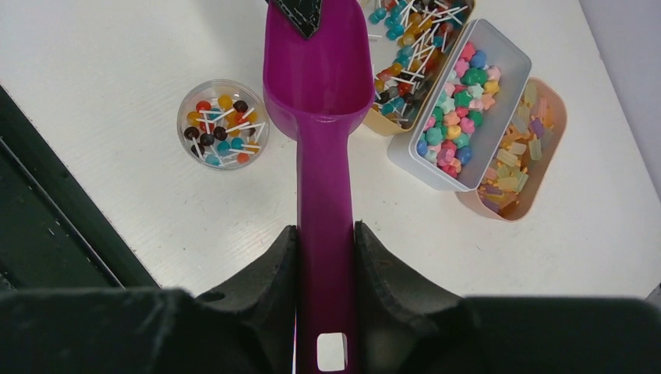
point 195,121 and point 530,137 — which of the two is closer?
point 195,121

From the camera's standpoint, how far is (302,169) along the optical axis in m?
0.14

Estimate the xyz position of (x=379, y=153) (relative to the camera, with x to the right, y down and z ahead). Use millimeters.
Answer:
(59, -45, 418)

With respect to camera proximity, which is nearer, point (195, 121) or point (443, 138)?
point (195, 121)

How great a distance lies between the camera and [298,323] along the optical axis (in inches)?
4.63

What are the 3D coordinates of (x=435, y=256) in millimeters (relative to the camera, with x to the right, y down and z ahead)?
(138, 88, 446)

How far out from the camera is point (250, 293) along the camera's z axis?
75 millimetres

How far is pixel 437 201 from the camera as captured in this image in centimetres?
44.5

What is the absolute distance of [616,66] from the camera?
520 mm

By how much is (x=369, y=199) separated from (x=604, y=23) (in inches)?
18.00

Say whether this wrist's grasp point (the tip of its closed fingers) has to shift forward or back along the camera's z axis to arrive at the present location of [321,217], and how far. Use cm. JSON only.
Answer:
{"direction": "back", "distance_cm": 1.9}

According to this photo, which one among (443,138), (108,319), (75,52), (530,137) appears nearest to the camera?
(108,319)

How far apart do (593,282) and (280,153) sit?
0.54 meters

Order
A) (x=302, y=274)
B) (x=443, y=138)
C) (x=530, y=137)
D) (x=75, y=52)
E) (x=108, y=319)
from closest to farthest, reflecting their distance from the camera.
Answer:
(x=108, y=319), (x=302, y=274), (x=75, y=52), (x=443, y=138), (x=530, y=137)

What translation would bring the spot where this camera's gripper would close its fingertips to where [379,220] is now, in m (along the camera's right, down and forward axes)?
(0.062, 0.021, 0.271)

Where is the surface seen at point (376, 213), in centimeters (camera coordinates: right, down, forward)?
(5.7, 2.9, 41.9)

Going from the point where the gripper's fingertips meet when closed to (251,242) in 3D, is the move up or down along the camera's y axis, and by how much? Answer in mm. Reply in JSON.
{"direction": "down", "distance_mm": 41}

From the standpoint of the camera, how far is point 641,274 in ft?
1.87

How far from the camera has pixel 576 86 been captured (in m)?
0.52

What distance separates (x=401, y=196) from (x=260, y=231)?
0.588ft

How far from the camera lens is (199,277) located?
1.177ft

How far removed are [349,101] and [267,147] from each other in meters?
0.22

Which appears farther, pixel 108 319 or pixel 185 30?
pixel 185 30

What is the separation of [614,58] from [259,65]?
54.1 centimetres

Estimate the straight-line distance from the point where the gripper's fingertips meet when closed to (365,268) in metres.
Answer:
0.05

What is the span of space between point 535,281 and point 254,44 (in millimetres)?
508

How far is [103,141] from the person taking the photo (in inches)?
12.93
